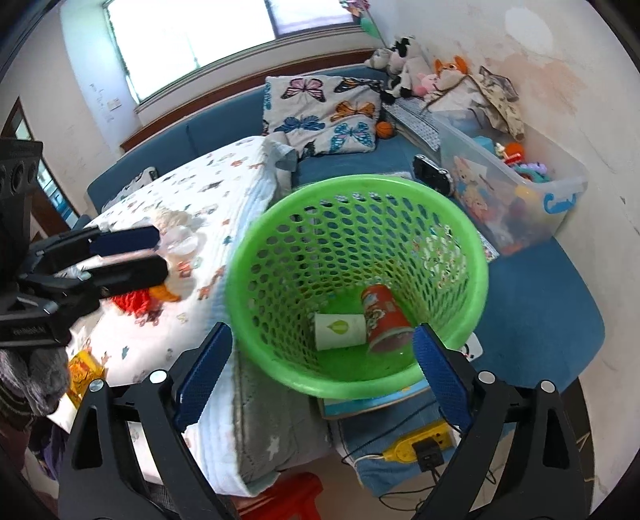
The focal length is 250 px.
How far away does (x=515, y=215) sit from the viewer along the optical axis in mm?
426

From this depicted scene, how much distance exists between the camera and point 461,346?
0.162 metres

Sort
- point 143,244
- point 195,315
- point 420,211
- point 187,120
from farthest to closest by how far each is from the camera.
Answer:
1. point 187,120
2. point 420,211
3. point 195,315
4. point 143,244

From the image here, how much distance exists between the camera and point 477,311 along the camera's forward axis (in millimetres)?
173

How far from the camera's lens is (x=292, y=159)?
65.0cm

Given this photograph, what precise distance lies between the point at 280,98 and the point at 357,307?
1.077 m

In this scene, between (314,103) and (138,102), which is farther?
(138,102)

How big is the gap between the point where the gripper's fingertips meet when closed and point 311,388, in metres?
0.073

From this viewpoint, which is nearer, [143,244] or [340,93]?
[143,244]

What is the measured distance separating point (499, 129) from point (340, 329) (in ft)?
2.587

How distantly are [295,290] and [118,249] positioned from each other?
27.2 centimetres

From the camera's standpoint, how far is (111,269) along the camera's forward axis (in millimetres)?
91

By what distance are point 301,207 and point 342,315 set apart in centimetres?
18.9

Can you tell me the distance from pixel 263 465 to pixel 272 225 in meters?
0.277

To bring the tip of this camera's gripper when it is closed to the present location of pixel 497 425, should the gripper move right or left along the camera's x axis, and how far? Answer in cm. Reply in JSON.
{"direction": "right", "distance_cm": 4.9}

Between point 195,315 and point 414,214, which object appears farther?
point 414,214

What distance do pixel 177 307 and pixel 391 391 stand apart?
0.803 feet

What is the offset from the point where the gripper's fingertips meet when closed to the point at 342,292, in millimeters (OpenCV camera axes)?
(38, 28, 337)

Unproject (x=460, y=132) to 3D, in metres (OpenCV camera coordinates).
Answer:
(0.346, -0.314, 0.486)

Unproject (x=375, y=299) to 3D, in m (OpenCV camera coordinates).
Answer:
(0.089, 0.069, 0.403)

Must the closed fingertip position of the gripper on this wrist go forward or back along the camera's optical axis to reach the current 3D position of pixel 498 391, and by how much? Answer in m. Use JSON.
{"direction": "back", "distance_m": 0.073}

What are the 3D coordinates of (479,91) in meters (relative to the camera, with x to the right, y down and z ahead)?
(0.505, -0.536, 0.528)

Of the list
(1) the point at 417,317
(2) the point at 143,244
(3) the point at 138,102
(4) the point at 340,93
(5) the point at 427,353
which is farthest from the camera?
(3) the point at 138,102

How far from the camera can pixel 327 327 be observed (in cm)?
38.4

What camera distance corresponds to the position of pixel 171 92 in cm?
140.7

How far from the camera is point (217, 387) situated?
181 mm

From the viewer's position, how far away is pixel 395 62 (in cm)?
87.6
